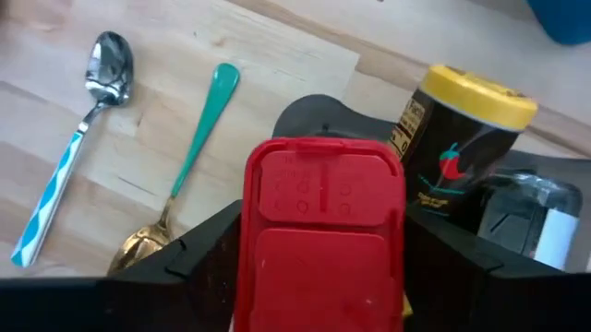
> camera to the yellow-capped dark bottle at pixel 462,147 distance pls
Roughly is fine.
13 cm
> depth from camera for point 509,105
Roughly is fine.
12 cm
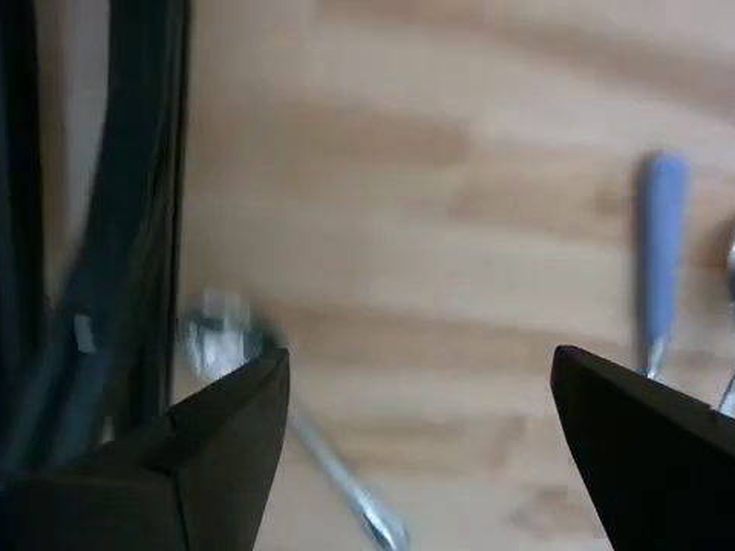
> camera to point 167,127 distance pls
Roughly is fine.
19 cm
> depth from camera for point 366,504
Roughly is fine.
26 cm
